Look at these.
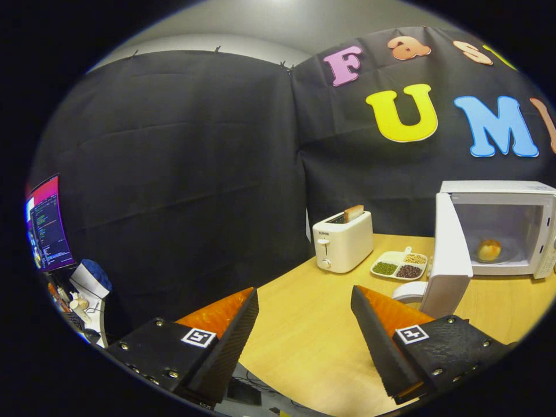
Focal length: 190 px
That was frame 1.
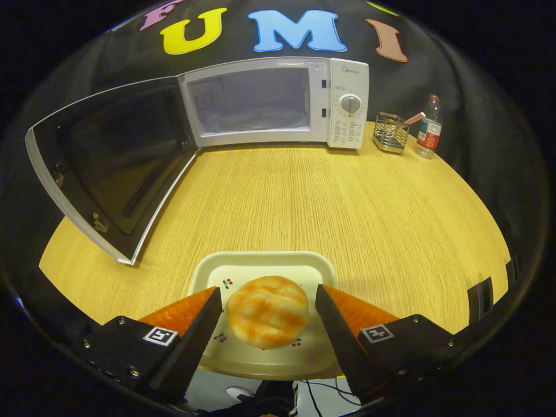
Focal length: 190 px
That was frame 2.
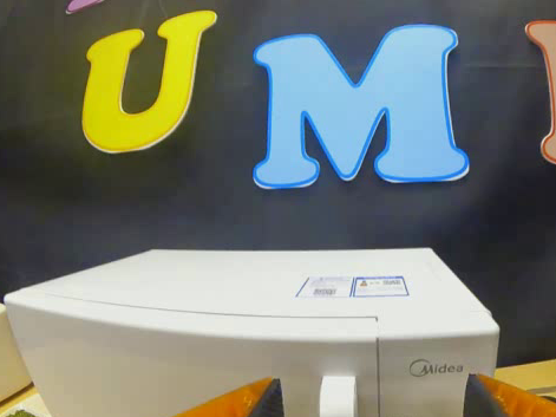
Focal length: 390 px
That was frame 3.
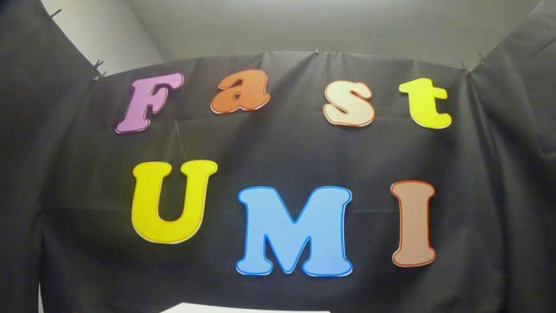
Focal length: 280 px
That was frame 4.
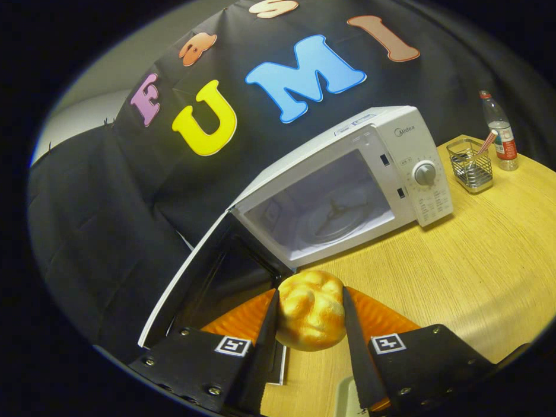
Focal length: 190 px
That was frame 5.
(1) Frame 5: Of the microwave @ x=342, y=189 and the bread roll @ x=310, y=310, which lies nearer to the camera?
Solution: the bread roll
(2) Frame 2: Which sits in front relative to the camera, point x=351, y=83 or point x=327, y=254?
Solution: point x=327, y=254
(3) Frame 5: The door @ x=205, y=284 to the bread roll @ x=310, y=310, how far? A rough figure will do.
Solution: approx. 18 centimeters
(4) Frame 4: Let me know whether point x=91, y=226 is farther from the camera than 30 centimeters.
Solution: yes
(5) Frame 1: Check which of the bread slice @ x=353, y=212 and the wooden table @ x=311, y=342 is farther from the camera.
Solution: the bread slice
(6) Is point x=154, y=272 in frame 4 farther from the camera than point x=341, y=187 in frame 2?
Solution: yes
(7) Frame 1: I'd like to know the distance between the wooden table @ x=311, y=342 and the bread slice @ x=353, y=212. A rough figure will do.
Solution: approx. 41 centimeters
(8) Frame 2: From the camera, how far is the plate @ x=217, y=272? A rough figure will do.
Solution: approx. 20 centimeters
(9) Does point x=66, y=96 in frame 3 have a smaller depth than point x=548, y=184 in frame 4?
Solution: no
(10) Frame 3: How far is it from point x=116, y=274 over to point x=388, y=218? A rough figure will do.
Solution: approx. 40 centimeters
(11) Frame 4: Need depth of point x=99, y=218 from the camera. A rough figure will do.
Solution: approx. 84 centimeters
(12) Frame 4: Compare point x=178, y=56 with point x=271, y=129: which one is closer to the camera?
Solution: point x=271, y=129
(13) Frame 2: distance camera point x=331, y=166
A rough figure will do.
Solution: approx. 35 centimeters
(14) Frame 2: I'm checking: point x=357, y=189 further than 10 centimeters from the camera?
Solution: yes
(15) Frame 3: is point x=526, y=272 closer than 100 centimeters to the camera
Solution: yes
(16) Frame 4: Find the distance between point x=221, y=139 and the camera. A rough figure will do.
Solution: approx. 97 centimeters
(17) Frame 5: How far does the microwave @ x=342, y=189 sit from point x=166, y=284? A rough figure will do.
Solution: approx. 91 centimeters
